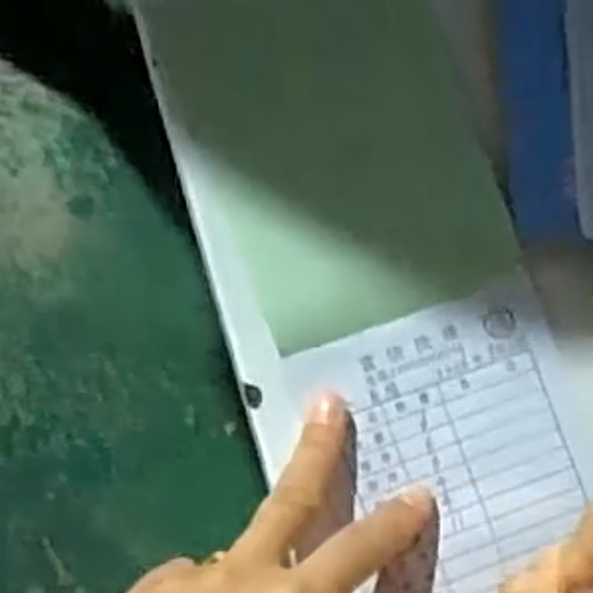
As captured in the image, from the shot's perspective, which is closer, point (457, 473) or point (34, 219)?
point (457, 473)

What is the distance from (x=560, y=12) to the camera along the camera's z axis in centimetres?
45.4

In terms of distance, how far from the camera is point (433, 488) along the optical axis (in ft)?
1.38

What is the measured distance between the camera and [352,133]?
446mm

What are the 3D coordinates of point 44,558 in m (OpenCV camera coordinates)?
(-0.275, 0.288, 1.229)

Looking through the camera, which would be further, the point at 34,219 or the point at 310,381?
the point at 34,219

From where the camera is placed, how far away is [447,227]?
440 mm

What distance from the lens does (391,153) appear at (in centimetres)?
44.6

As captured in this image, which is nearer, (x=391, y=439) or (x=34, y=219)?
(x=391, y=439)

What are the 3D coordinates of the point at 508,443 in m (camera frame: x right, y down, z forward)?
(0.083, 0.057, 0.427)

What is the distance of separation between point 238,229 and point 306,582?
14.4 cm

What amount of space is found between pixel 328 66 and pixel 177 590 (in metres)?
0.21

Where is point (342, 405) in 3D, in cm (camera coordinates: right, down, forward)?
(1.7, 4.1, 42.1)

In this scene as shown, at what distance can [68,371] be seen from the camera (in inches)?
50.76

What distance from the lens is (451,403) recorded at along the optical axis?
1.406 ft

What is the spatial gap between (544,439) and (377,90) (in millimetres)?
153

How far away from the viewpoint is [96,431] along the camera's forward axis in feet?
4.21

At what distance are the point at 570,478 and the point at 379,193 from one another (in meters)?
0.14

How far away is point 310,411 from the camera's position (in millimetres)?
420

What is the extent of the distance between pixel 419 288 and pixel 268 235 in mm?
62
